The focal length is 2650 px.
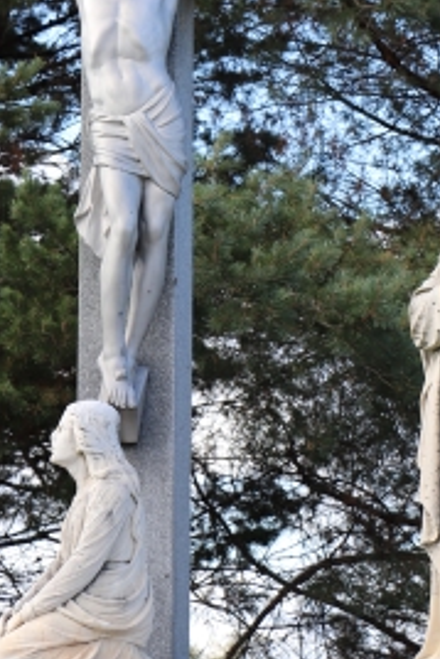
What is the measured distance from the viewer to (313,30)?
1692 centimetres

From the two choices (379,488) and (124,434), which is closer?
(124,434)

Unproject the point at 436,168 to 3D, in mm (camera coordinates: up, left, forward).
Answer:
(1031, -1384, 16987)

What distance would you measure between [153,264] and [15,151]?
625cm

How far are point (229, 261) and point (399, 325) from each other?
1012 millimetres

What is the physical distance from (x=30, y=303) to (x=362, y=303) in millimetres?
1757

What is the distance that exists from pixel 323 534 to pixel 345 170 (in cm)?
239

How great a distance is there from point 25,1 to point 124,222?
7529 millimetres

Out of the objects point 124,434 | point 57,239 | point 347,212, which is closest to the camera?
point 124,434

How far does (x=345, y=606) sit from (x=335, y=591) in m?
0.17

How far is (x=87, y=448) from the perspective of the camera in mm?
8510

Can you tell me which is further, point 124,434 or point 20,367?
point 20,367

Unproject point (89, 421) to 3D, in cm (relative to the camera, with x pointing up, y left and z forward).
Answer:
(-30, 42, 854)

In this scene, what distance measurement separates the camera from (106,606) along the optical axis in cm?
833

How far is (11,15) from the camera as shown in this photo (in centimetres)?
1706

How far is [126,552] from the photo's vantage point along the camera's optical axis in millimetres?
8420

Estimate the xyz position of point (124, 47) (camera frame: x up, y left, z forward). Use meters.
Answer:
(1.06, 0.36, 9.91)

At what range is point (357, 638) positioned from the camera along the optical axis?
16259mm

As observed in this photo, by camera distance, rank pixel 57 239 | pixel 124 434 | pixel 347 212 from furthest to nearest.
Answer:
pixel 347 212 → pixel 57 239 → pixel 124 434

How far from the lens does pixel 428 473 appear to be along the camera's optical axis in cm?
881

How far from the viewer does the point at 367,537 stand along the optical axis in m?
16.3

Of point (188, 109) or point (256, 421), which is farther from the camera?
point (256, 421)

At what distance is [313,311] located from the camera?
46.5 feet
